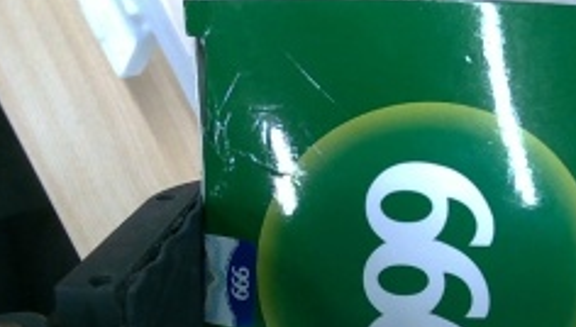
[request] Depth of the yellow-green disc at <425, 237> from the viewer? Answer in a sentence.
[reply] The depth is 7.9cm.
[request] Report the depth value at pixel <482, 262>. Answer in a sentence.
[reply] It's about 7.8cm away.
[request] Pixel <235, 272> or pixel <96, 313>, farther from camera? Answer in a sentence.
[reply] Pixel <235, 272>, it's more distant.
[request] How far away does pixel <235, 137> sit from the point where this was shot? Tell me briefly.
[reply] Somewhere near 8.5cm.
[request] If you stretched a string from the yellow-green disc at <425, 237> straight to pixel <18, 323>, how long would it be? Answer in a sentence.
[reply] That's roughly 5.5cm.
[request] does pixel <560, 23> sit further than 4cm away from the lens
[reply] Yes
